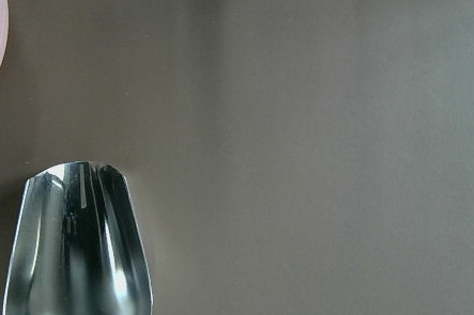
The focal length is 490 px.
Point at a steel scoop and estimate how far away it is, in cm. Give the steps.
Pixel: (77, 306)
Endpoints: (6, 285), (150, 285)
Span in the image = 150 - 6 = 144 px
True span ≈ 9.4 cm
Distance from the camera = focal length · true span / span in the image = 490 · 9.4 / 144 = 32.0 cm
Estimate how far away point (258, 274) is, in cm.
35.7
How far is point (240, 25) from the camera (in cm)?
36.2
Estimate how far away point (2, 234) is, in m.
0.358
